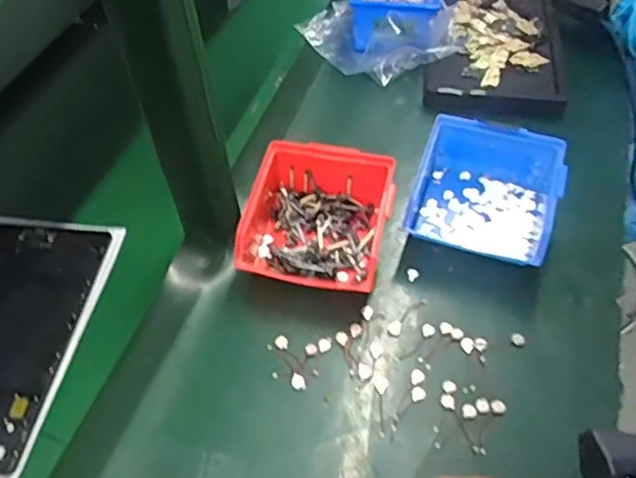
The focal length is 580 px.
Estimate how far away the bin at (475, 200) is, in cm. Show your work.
Opposite edges: (417, 171), (558, 206)
Actual span ≈ 13.6 cm
Apparent span = √((558 − 417)² + (206 − 171)²) = 145 px
Depth = focal length × actual span ÷ apparent span = 580 × 13.6 ÷ 145 = 54.4 cm
